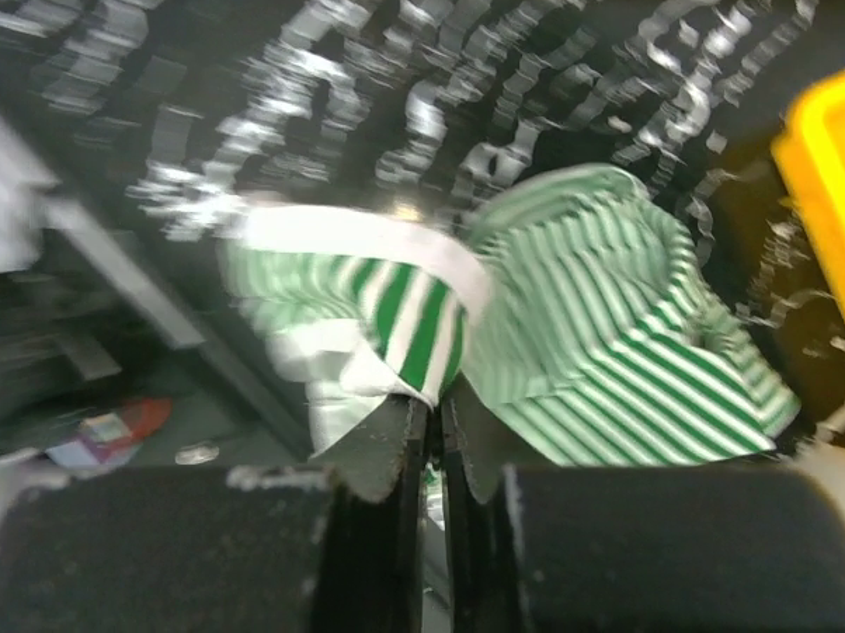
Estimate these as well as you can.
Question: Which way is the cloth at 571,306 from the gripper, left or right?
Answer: right

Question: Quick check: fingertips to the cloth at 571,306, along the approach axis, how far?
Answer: roughly 100 mm

